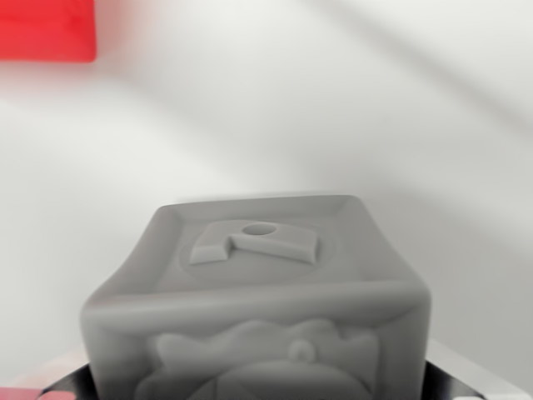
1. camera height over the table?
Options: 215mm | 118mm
118mm
